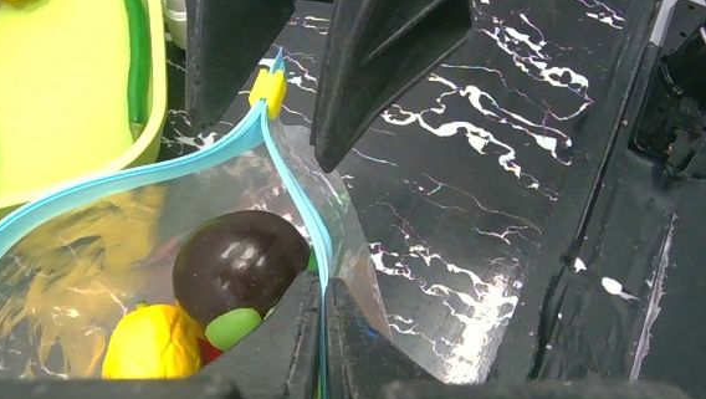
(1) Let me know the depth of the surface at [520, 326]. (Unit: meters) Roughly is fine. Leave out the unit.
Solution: 0.40
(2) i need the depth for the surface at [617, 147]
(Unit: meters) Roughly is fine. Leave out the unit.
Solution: 0.48
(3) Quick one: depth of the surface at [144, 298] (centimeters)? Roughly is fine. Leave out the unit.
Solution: 25
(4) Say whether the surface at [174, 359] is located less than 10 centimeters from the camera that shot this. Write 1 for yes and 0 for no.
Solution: 0
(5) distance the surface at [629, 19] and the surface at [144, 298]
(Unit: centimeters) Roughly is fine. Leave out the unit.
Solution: 53
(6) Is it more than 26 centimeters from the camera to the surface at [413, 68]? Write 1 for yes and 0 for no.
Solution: 0
